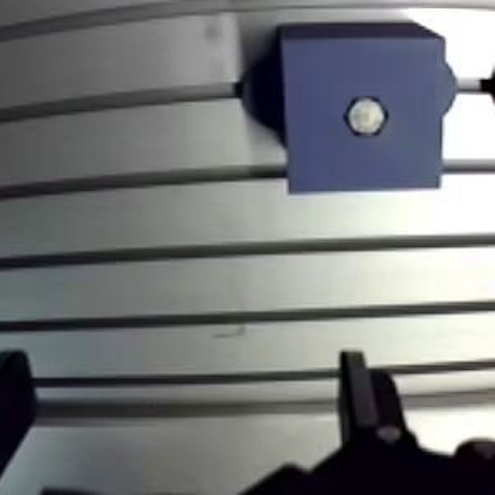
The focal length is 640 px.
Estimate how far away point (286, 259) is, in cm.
39.8
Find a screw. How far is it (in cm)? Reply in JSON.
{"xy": [366, 117], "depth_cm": 28.2}
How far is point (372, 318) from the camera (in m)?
0.420
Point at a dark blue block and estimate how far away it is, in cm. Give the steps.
Location: (351, 62)
Opposite edges: (283, 109), (451, 103)
Apparent size = sqrt((451 - 283)**2 + (109 - 103)**2) = 168 px
Physical size ~ 7.8 cm
Depth = focal length * physical size / apparent size = 640 * 7.8 / 168 = 29.7 cm
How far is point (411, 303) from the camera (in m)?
0.416
